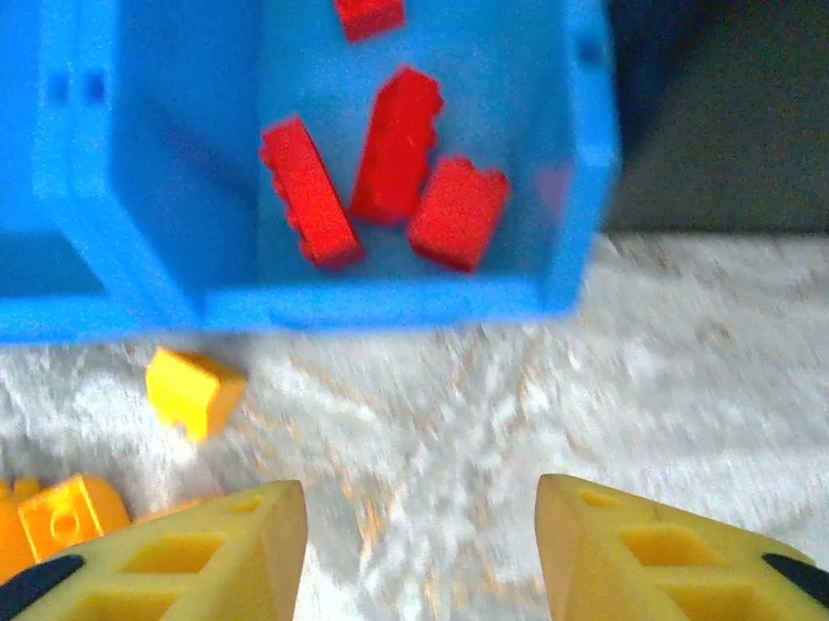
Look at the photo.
Question: Counting objects from the left edge of the photo, would the orange-yellow brick at (x=194, y=393) be counted before the red lego brick at (x=454, y=225)?
Answer: Yes

Question: Pick the item nearer the photo's left edge: the small orange lego at (x=79, y=510) or the red lego brick at (x=454, y=225)?
Answer: The small orange lego

Question: Which edge of the orange-yellow brick at (x=194, y=393), right or left as the camera sees it, should a person grab to hold it at the end farthest from the gripper?
Answer: Left

Question: Suppose the image is mirrored top-to-bottom; is the red lego brick at (x=454, y=225) then positioned higher in it than the orange-yellow brick at (x=194, y=393)?
Answer: No

Question: A graduated filter darkens the photo progressively toward its top edge. Which of the small orange lego at (x=79, y=510) or the red lego brick at (x=454, y=225) gets darkened more?
Answer: The red lego brick

Question: Which thirds line could the small orange lego at (x=79, y=510) reach without crossing the centre of the frame: right or left?
Answer: Left

